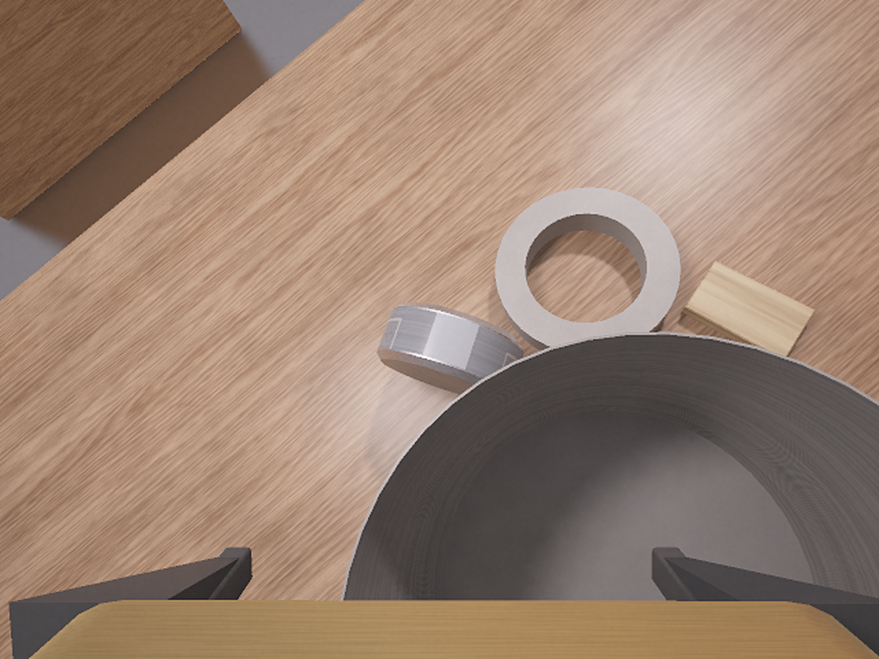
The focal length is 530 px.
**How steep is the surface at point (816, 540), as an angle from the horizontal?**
86 degrees.

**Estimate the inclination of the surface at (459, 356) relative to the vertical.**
68 degrees.

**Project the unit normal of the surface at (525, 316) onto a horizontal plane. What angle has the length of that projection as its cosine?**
90 degrees.

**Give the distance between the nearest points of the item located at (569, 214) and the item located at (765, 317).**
0.008 meters.

